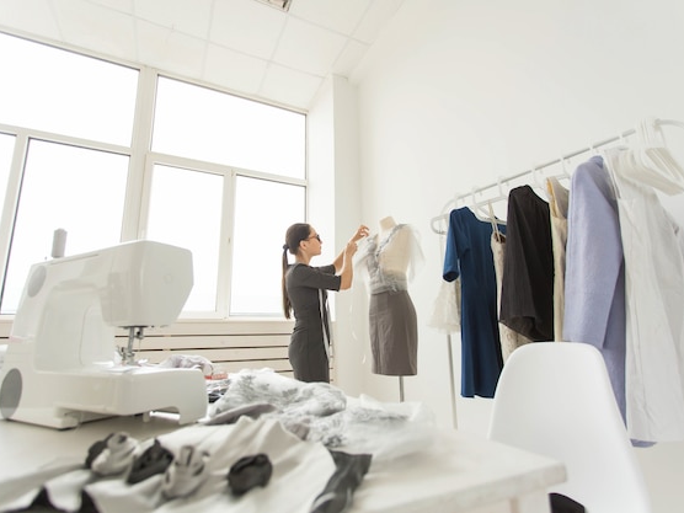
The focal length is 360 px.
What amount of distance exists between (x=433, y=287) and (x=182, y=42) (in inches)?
108

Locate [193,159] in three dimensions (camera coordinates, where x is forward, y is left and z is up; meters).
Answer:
(3.22, 1.34, 0.88)

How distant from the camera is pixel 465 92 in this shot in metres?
2.19

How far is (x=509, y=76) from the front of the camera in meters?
1.91

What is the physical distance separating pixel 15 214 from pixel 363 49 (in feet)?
9.83

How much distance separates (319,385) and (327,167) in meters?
2.79

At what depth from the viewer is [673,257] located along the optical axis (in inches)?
39.9

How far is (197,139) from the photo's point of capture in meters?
3.35

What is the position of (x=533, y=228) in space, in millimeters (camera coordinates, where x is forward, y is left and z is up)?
(1281, -685, 101)

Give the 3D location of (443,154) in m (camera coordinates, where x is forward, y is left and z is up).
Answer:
(2.31, -0.66, 0.66)

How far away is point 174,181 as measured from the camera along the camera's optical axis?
3.15 meters

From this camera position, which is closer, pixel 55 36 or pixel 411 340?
pixel 411 340

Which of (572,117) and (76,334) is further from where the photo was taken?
(572,117)

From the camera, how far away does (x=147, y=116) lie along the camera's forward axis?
308 centimetres

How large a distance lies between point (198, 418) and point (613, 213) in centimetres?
123

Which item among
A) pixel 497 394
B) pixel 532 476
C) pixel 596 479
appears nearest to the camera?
pixel 532 476

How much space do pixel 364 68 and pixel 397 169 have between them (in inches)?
45.7

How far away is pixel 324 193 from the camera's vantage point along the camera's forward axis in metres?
3.34

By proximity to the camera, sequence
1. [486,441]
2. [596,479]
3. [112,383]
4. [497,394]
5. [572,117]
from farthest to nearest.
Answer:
[572,117] > [497,394] > [596,479] > [112,383] > [486,441]

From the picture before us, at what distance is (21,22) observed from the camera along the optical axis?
8.78ft

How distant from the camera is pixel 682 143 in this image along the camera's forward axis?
4.11ft

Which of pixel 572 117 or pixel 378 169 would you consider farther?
pixel 378 169

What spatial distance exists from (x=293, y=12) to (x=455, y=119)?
149cm
